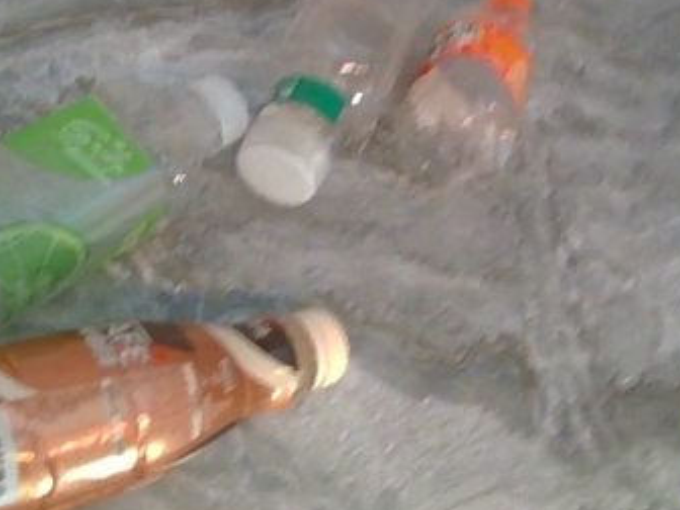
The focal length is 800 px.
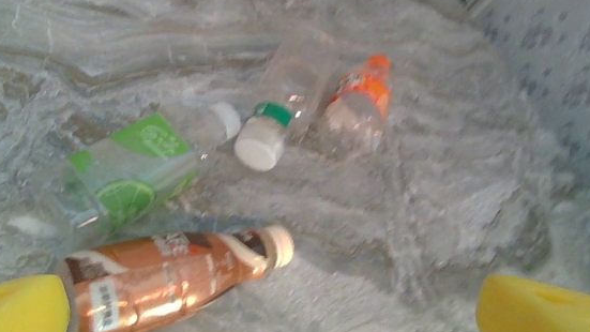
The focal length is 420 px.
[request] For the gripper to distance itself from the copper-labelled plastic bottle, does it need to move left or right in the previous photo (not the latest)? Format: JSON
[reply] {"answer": "right"}
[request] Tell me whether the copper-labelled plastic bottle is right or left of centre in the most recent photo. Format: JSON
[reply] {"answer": "left"}
